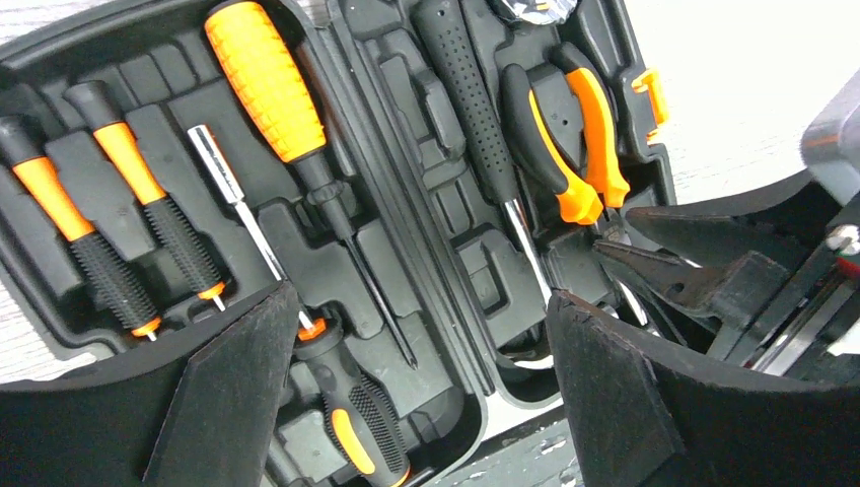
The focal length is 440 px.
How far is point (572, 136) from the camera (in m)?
0.24
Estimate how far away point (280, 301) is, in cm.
12.9
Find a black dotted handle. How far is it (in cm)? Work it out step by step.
Pixel: (109, 274)
Edges: (80, 239), (147, 323)
Size in pixels = √((147 - 80)² + (323 - 239)²) = 107 px
Real size ≈ 4.2 cm
Depth = focal length · real size / size in pixels = 440 · 4.2 / 107 = 17.3 cm
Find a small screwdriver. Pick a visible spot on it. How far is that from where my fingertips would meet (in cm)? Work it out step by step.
Where the fingertips would meet: pixel (420, 298), depth ≈ 14.9 cm
Small screwdriver: pixel (87, 95), depth ≈ 16.4 cm
Ahead = object depth - fingertip depth = 16.4 - 14.9 = 1.5 cm
Right of the fingertips ≈ -12.6 cm
Down from the fingertips ≈ -7.4 cm
Straight-line distance = √(ahead² + right² + down²) = √(1.5² + (-12.6)² + (-7.4)²) = 14.7 cm
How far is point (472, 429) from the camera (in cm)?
24.1
